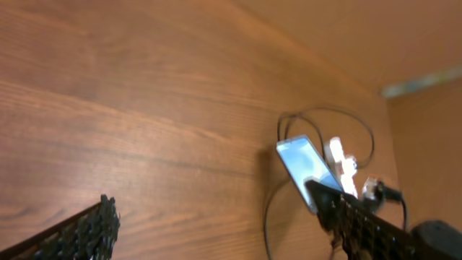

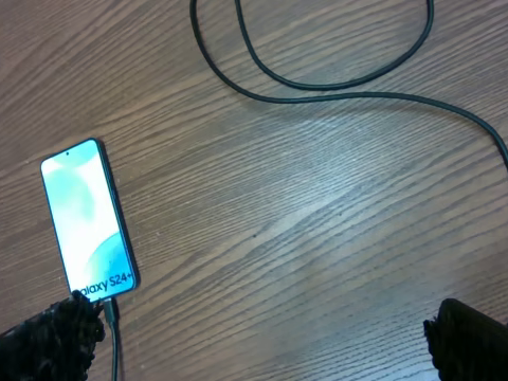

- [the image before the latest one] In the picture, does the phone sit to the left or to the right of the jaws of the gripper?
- Right
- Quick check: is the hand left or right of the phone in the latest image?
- Right
